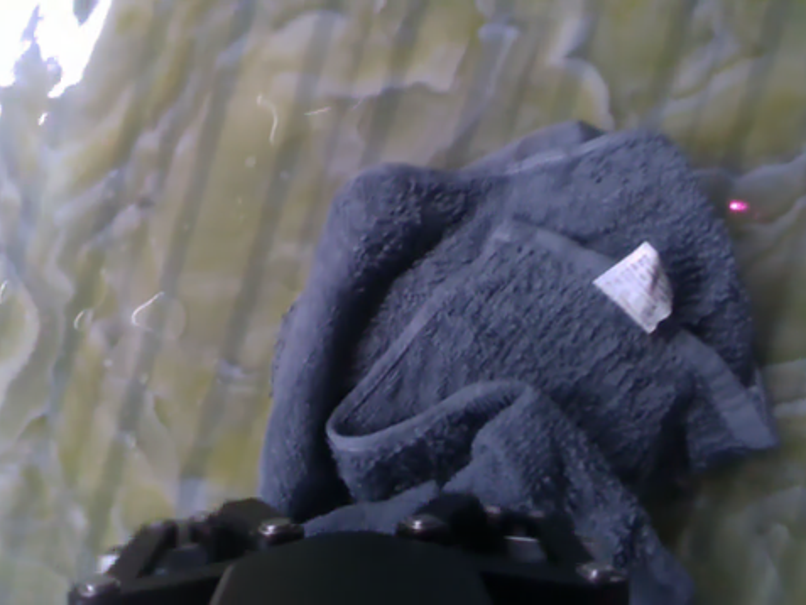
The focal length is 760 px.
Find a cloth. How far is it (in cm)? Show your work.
Location: (472, 379)
Edges: (301, 292), (765, 394)
Size in pixels = √((765 - 301)² + (394 - 292)²) = 475 px
Real size ≈ 21.2 cm
Distance = focal length × real size / size in pixels = 760 × 21.2 / 475 = 33.9 cm
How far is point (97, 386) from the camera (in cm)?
38.6
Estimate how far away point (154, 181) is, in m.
0.38
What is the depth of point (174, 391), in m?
0.38
